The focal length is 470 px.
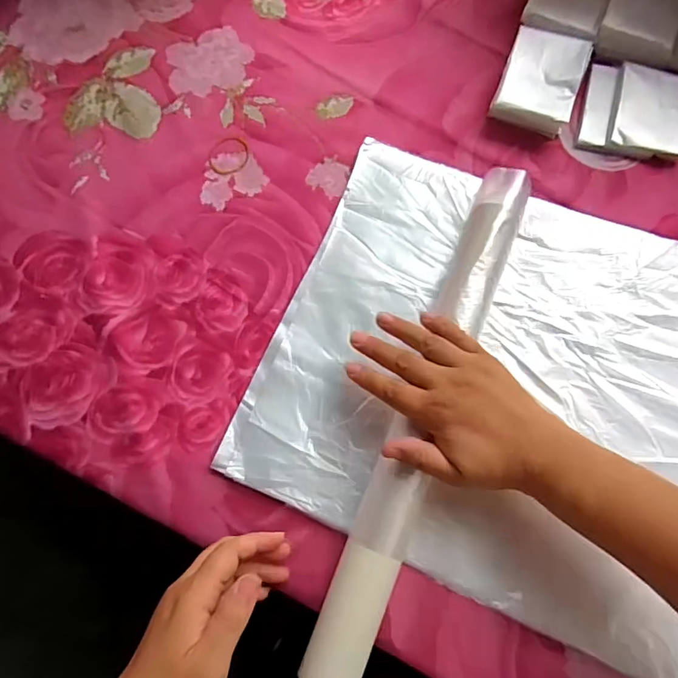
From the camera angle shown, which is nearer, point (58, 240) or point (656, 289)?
point (656, 289)

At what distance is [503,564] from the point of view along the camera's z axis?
13.01 inches

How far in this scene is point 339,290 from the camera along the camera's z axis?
387 mm

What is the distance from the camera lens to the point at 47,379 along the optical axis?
0.394m

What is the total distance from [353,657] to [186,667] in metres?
0.107

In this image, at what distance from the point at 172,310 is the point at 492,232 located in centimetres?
26.9

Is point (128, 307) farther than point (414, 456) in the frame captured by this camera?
Yes

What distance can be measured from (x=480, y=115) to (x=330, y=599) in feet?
1.366

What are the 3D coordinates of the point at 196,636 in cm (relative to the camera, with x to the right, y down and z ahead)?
(-8.0, 16.7, 26.3)

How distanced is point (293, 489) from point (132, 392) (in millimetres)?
155

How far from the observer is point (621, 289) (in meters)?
0.372

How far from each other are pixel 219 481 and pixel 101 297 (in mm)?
187

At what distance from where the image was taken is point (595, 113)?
41.3 cm

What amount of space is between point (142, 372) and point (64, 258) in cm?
13.1

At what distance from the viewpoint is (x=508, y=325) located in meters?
0.374

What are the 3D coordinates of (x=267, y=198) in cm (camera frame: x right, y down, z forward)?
(-6.4, -12.5, 42.0)

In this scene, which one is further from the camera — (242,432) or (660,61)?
(660,61)

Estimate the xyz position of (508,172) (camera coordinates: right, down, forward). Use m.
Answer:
(0.133, -0.132, 0.370)

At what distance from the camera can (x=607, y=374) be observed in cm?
35.9

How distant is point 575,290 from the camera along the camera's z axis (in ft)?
1.230

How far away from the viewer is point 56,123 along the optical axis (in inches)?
17.76

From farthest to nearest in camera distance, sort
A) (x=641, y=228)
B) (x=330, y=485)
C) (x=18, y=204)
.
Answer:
(x=18, y=204), (x=641, y=228), (x=330, y=485)

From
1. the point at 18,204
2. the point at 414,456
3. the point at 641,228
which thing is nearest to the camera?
the point at 414,456
